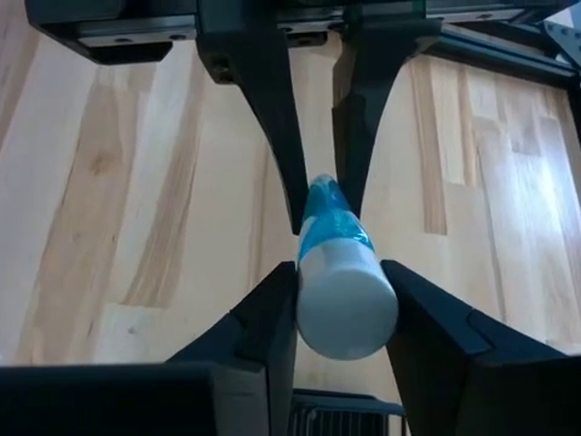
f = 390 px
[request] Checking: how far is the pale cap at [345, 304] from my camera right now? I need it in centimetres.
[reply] About 8.4 cm.
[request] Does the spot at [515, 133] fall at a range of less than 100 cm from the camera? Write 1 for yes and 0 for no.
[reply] 1
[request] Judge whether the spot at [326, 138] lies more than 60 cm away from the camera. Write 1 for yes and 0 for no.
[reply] 0
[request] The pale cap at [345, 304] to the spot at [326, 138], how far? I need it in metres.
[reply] About 0.276 m.
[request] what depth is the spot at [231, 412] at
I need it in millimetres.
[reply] I'd say 42 mm.
